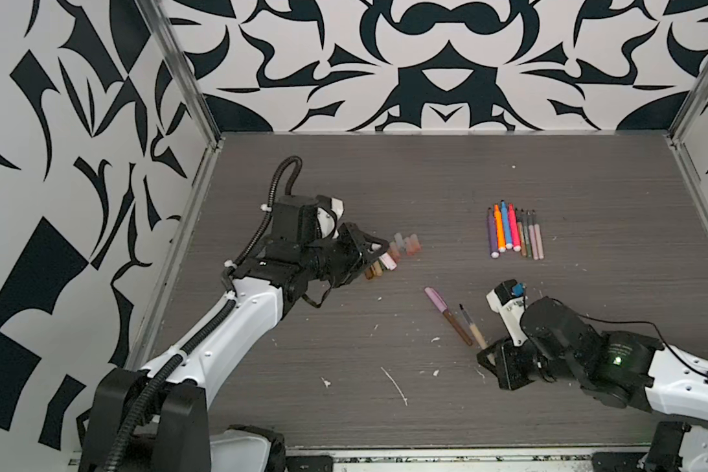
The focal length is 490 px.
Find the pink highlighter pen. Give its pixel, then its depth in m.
(515, 242), 1.019 m
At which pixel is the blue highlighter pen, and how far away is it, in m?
(507, 242), 1.021 m
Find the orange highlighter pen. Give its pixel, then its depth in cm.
(500, 240), 102.2 cm
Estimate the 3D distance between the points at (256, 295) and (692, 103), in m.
1.079
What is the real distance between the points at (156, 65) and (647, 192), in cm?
111.9
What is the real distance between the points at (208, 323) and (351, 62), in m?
0.736
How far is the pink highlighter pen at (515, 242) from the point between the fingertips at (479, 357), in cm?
29.7
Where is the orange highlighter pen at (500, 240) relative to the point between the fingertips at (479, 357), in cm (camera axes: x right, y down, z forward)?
6.9, -16.1, 23.4
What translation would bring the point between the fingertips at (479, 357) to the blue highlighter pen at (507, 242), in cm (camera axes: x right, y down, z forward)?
8.4, -15.6, 23.3
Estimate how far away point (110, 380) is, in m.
0.432
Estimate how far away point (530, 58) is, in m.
1.121
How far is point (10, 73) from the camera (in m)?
0.667
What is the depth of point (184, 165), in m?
1.163
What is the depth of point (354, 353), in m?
0.887
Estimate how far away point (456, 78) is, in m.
1.147
